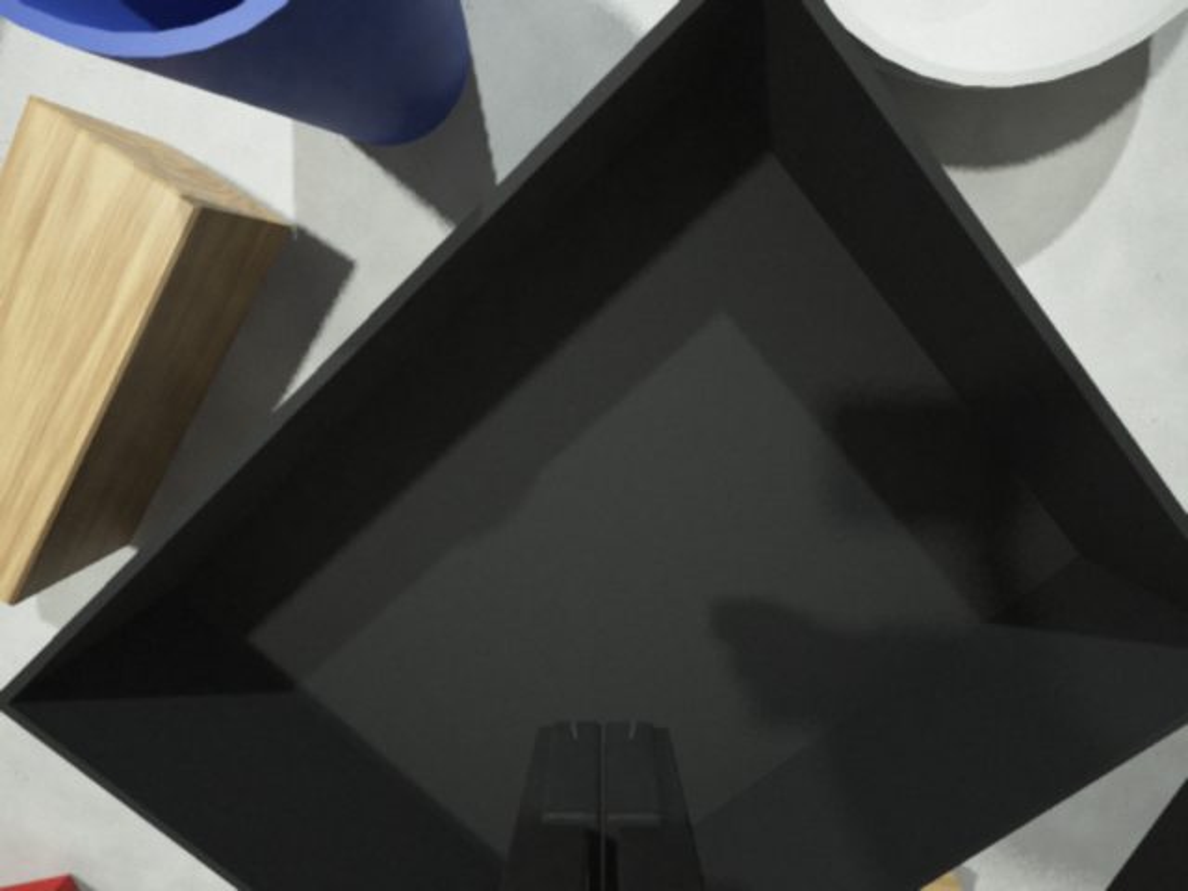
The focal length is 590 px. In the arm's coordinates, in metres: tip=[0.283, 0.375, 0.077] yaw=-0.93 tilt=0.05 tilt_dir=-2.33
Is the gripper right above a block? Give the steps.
Block: at (106, 329)
Where the gripper would land: (601, 536)
Error right in the picture ~ -0.127 m
Error up in the picture ~ 0.074 m
Picture right, in the arm's axes = (cos(yaw), sin(yaw)) = (cos(-0.93), sin(-0.93)) = (0.598, -0.802)
Picture up, in the arm's axes = (-sin(yaw), cos(yaw)) = (0.802, 0.598)
Move = error right * picture right + error up * picture up = -0.127 * (0.598, -0.802) + 0.074 * (0.802, 0.598) = (-0.017, 0.146) m
Goal = tip + move = (0.283, 0.375) + (-0.017, 0.146) = (0.266, 0.521) m
Length of the move = sqrt((-0.017)**2 + 0.146**2) = 0.147 m
Lined up (within 0.02 m)? 0.147 >= 0.02, so no
